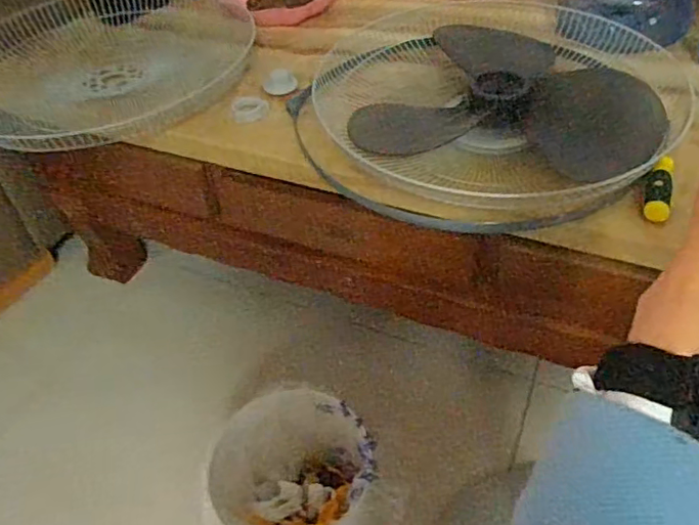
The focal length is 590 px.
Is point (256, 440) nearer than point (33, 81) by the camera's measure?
Yes

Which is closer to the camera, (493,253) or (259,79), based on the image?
(493,253)

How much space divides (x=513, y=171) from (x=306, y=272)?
0.390 metres

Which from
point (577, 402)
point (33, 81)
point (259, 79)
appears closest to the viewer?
point (577, 402)

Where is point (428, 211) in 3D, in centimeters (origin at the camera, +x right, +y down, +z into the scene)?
(9.2, -6.0, 68.1)

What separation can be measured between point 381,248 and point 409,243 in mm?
46

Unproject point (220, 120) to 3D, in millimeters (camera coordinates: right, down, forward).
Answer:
(-169, -187, 772)

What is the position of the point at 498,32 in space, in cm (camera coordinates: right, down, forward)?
(22.0, -33.9, 83.9)

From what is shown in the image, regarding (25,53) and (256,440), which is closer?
(256,440)

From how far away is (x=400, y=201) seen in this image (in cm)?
69.1

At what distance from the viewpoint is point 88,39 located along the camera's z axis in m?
1.008

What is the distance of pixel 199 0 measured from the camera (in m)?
1.090

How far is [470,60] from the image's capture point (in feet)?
2.715

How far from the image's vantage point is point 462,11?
3.143 feet

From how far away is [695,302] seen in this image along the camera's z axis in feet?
0.812

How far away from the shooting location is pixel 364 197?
0.683 m

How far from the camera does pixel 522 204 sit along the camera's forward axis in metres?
0.626

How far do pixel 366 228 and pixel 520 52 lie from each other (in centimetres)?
34.4

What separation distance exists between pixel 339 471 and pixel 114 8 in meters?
0.898

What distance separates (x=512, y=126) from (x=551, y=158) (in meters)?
0.061

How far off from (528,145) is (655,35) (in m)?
0.346

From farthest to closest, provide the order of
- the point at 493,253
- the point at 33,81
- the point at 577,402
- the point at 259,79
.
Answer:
the point at 33,81 → the point at 259,79 → the point at 493,253 → the point at 577,402

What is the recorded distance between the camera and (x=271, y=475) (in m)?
0.854
